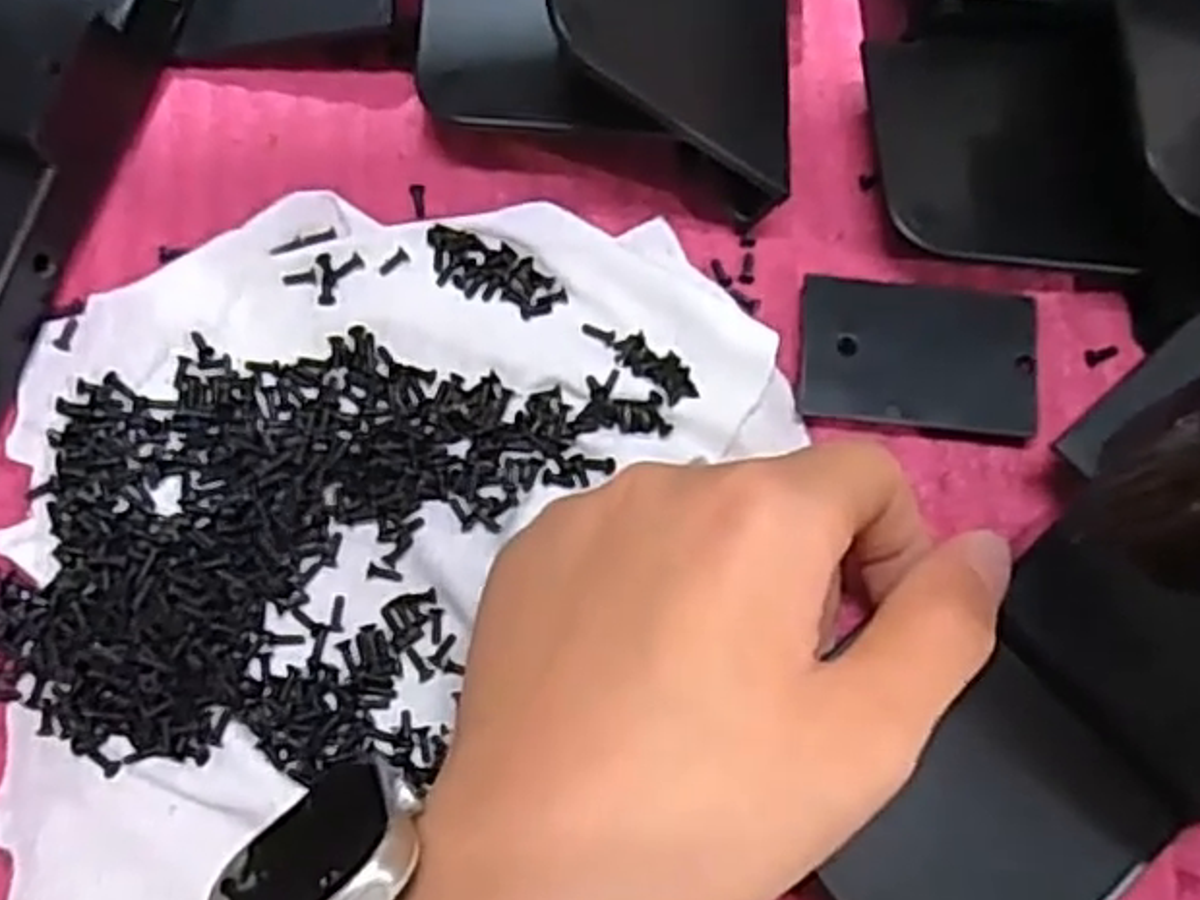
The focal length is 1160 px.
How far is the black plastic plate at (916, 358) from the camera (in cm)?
27.3
